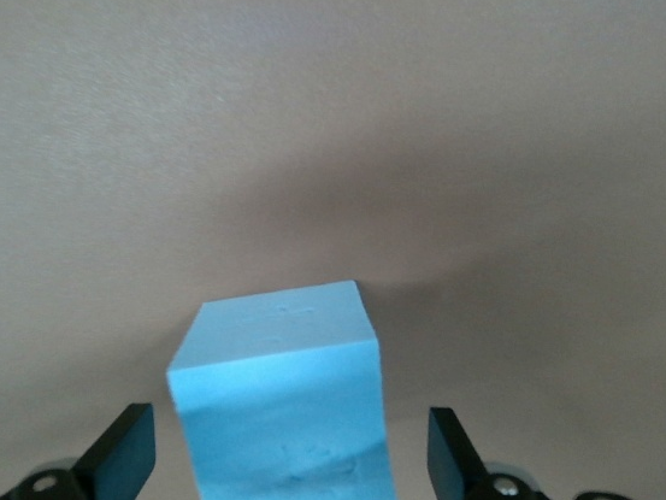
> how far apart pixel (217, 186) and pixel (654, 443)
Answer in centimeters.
22.5
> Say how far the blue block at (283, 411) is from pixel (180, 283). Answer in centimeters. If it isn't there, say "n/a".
7.5
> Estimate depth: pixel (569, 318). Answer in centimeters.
19.8
